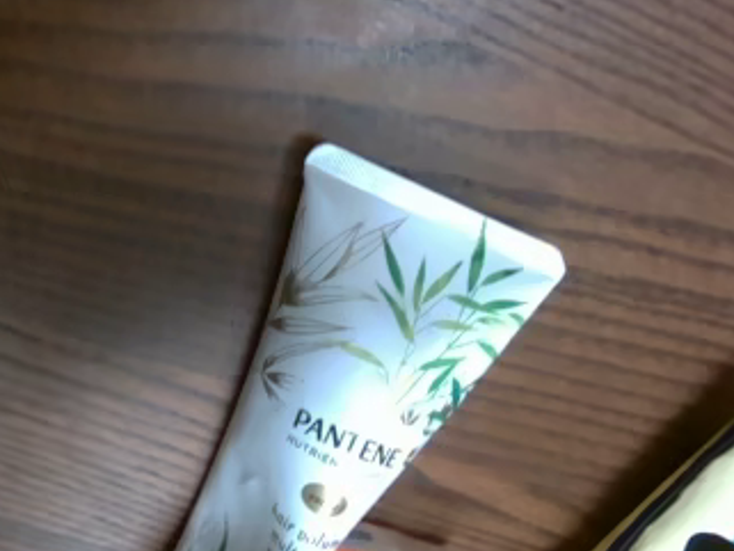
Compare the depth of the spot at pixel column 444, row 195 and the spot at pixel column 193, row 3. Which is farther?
That would be the spot at pixel column 444, row 195.

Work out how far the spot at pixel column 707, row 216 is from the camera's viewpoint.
It's 240 millimeters away.

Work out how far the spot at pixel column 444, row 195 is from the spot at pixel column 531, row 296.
The distance is about 38 millimeters.

